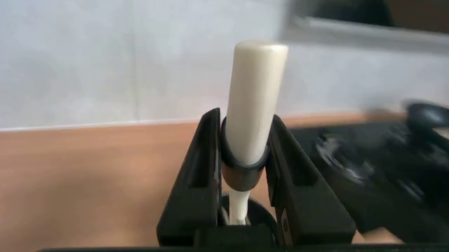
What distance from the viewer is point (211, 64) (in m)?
0.725

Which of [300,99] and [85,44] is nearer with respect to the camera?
[85,44]

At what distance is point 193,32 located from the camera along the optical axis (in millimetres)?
640

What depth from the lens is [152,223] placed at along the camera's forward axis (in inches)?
19.82

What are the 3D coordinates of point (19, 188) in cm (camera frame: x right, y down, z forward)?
(-45.6, 13.6, 49.5)

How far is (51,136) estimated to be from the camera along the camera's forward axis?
628mm

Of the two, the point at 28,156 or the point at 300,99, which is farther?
the point at 300,99

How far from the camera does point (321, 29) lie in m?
0.765

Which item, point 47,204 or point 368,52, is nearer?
point 47,204

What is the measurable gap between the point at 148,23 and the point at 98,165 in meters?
0.395

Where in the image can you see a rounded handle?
(256, 98)

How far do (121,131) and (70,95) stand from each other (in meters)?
0.173

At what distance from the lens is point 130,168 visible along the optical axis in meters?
0.604

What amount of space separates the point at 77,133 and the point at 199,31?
0.462 m

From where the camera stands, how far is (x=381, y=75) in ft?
3.389

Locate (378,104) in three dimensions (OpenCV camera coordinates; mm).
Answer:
(809, -120, 1193)

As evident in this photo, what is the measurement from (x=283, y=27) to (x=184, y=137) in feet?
1.542

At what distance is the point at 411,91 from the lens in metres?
1.198
